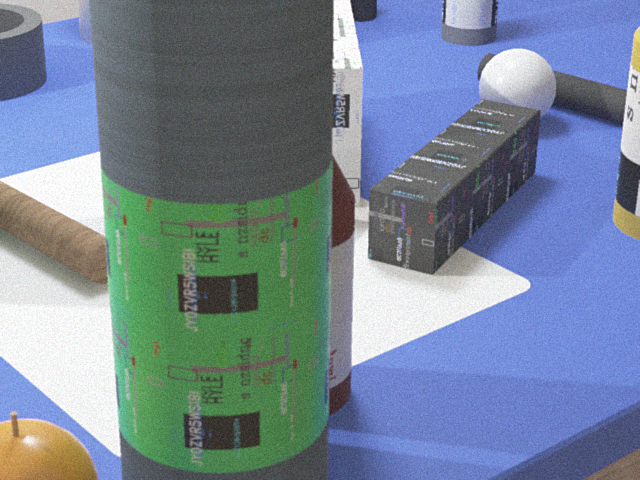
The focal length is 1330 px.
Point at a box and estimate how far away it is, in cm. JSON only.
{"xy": [452, 186], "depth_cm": 75.4}
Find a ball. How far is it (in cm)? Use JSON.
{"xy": [519, 80], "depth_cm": 93.0}
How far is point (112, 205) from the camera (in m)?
0.490
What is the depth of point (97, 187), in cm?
85.9
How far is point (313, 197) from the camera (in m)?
0.488
